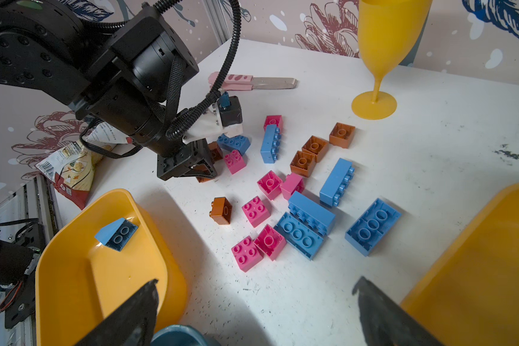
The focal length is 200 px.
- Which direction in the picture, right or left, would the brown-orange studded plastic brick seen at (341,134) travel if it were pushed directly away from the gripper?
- right
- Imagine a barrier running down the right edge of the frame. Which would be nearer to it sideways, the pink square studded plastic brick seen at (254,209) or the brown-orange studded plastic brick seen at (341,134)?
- the brown-orange studded plastic brick
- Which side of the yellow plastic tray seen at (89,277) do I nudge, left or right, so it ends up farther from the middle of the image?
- right
